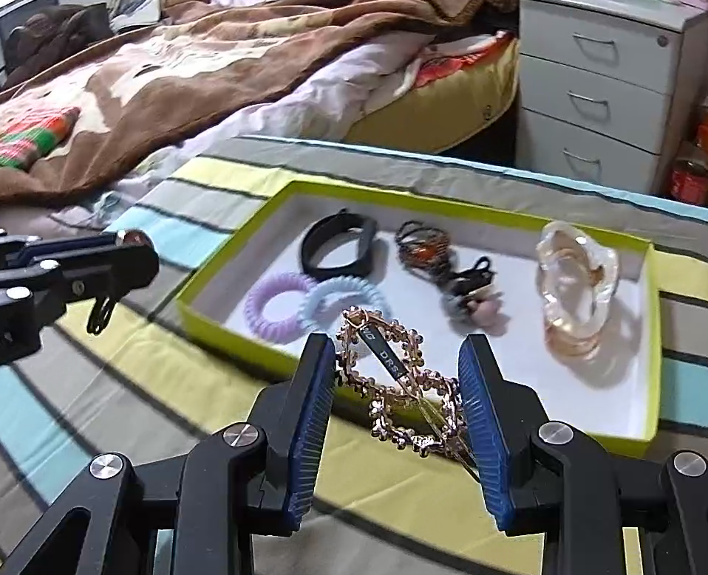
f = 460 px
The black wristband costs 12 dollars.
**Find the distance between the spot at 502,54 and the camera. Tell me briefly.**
Close to 94.3 cm.

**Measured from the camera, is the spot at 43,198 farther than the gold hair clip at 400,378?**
yes

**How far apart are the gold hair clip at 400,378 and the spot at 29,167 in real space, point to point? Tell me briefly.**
Somewhere around 87.8 cm.

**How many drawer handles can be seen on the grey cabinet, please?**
Three

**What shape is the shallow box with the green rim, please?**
Rectangular

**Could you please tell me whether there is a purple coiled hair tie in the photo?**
Yes, there is.

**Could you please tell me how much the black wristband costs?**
12 dollars

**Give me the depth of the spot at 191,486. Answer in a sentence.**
It's about 6.9 cm away.

